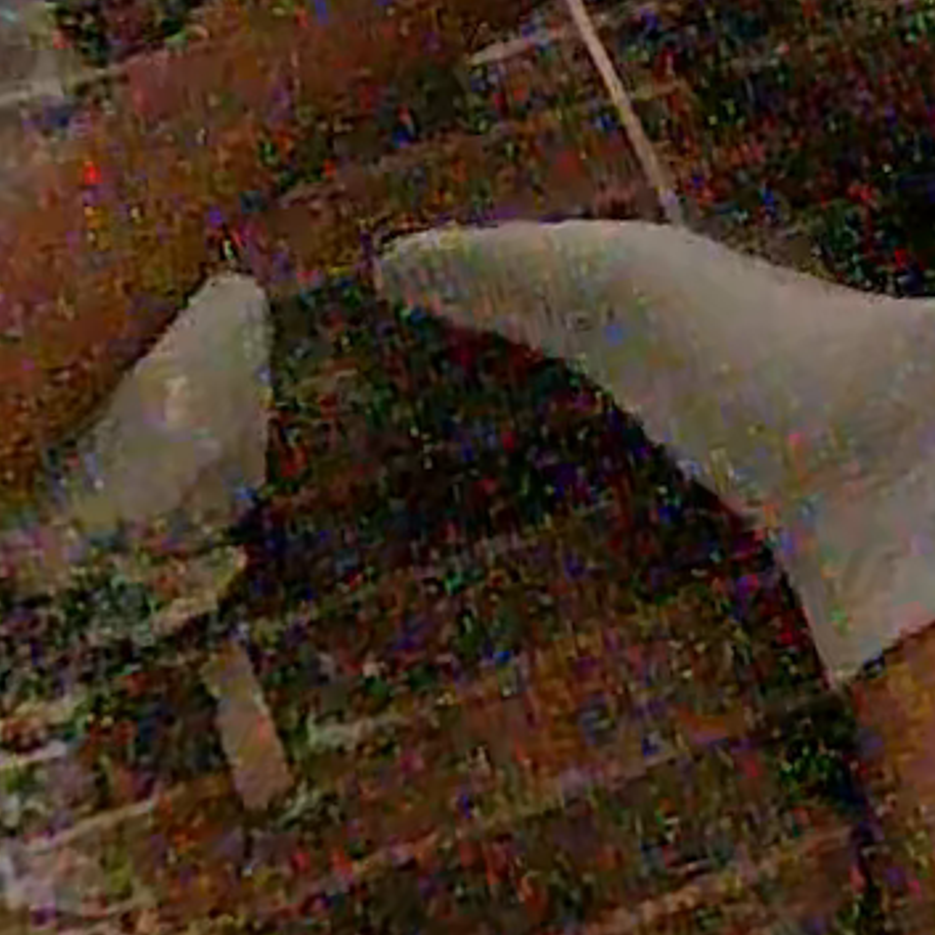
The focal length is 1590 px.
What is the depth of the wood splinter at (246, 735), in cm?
47.0
